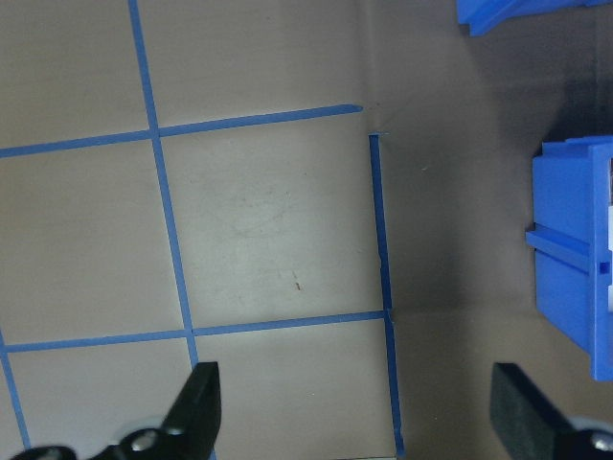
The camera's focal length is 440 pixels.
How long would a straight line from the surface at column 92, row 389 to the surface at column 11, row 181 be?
~27.2 centimetres.

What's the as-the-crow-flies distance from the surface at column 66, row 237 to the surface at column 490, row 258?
~49.4 centimetres.

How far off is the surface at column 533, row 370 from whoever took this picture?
~52.7 centimetres.

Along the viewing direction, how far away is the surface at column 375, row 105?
~47.8 centimetres.

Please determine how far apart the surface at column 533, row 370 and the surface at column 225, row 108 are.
~47.0 centimetres.

